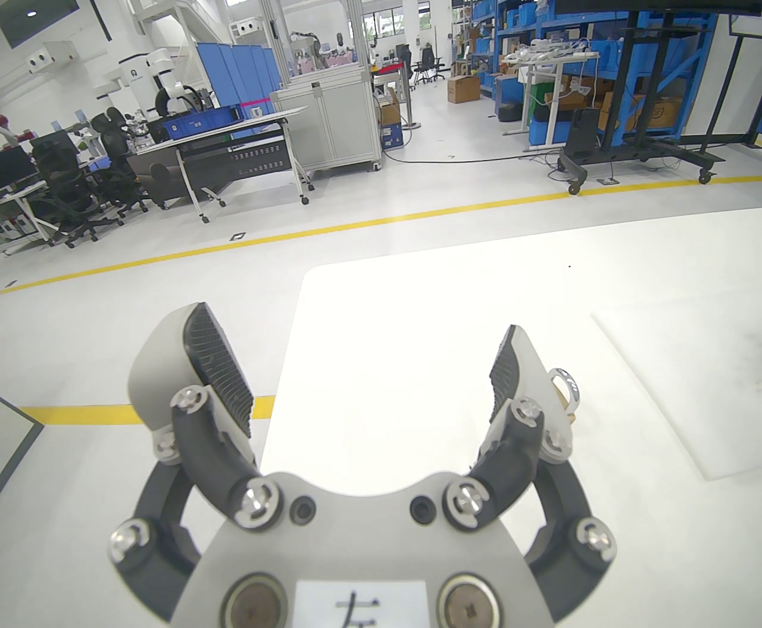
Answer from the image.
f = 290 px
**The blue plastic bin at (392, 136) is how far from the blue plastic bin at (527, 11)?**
188.5 centimetres.

